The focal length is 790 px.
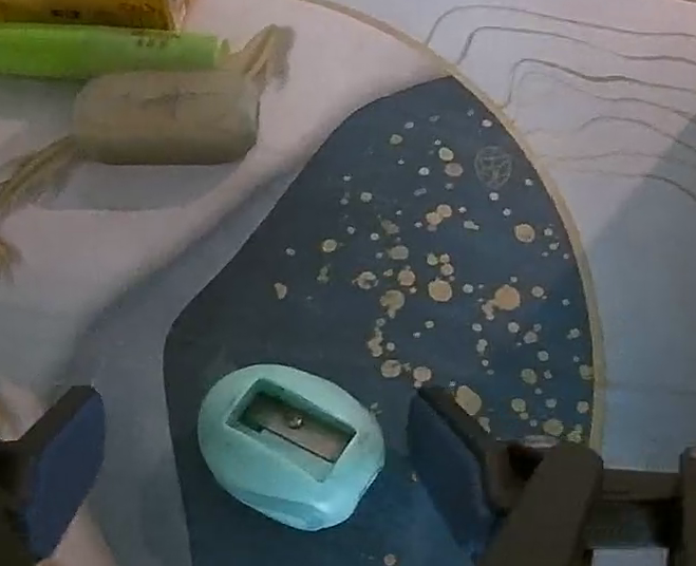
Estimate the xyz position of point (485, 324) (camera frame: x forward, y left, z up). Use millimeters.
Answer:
(187, -33, -10)

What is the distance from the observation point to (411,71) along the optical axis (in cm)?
22.6

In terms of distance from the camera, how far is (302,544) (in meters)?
0.161

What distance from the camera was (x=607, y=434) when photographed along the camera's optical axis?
0.571 ft

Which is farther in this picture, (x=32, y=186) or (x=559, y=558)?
(x=32, y=186)

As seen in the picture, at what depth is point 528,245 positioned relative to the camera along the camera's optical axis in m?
0.198

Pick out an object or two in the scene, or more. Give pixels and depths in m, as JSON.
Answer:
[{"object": "teal sharpener", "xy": [292, 446], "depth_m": 0.152}]

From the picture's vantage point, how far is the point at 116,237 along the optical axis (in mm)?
197

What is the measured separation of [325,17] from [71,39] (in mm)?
79

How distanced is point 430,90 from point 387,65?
1.5cm

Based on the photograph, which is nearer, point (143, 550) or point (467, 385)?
point (143, 550)

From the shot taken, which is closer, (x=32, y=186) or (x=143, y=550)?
(x=143, y=550)

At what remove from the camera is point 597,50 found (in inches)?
9.14

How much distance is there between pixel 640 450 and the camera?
0.564 ft

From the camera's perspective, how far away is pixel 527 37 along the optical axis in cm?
23.4

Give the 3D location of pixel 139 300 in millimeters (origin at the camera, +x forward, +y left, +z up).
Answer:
(188, 51, -5)

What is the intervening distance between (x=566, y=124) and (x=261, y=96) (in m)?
0.088
